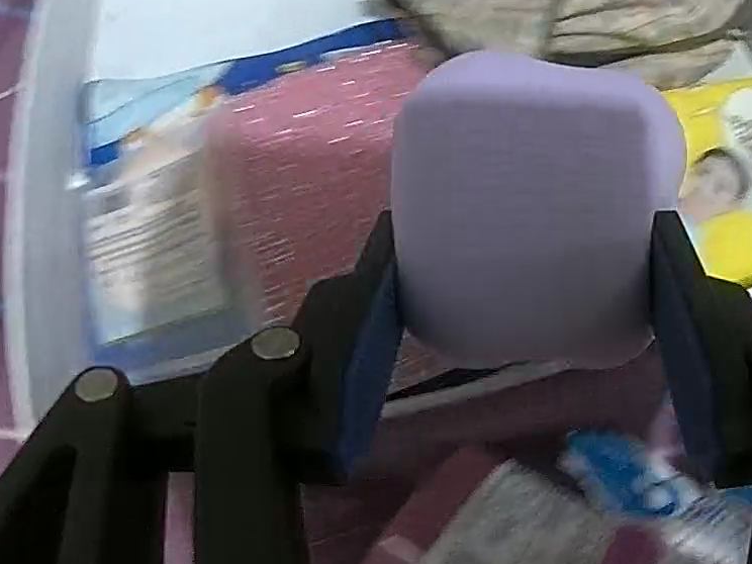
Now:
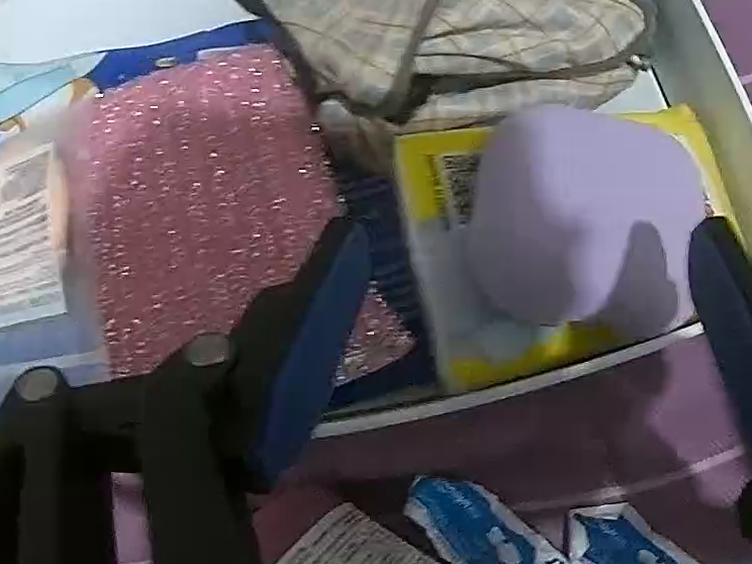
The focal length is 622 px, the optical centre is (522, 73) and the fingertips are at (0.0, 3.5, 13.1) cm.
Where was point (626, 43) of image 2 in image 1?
[728, 16]
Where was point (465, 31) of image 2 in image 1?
[591, 12]
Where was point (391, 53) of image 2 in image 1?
[532, 34]
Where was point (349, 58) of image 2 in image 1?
[495, 40]
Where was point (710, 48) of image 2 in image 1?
out of view
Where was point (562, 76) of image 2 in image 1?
[674, 49]
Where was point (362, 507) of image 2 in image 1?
[525, 462]
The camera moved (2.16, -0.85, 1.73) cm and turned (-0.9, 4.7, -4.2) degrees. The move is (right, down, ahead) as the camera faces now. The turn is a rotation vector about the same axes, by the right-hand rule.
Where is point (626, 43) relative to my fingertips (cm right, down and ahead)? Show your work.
Match in image 1: (728, 16)
Lens distortion: too large to triangulate
Estimated depth ~ 17.8 cm
Right of the camera = (x - centre x) * depth / focal length = (626 - 522) * 17.8 / 622 = 3.0 cm
Down from the camera = (y - centre y) * depth / focal length = (43 - 73) * 17.8 / 622 = -0.9 cm
Offset = (right, down, depth) - fingertips = (3.0, -0.9, 17.8) - (0.0, 3.5, 13.1) = (3.0, -4.4, 4.7) cm
If I closed now, would that point be between the fingertips? no
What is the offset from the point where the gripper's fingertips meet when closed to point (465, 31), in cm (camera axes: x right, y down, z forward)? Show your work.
Match in image 1: (591, 12)
Lens distortion: small
Corrected for the turn = (591, 12) rotated by (0.9, -4.7, 4.2) degrees = (544, 6)
Parallax in x = 544 - 465 = 79 px
Pixels from centre = 544 - 522 = 22 px
Depth = (focal length * move right - pixels from centre * move ahead) / parallax = (622 * 2.16 - 22 * 1.73) / 79 = (1343.52 - 38.06) / 79 = 1305.46 / 79 = 16.5 cm
Right of the camera = (x - centre x) * depth / focal length = (465 - 522) * 16.5 / 622 = -1.5 cm
Down from the camera = (y - centre y) * depth / focal length = (31 - 73) * 16.5 / 622 = -1.1 cm
Offset = (right, down, depth) - fingertips = (-1.5, -1.1, 16.5) - (0.0, 3.5, 13.1) = (-1.5, -4.6, 3.4) cm
If I closed now, would that point be between the fingertips? no
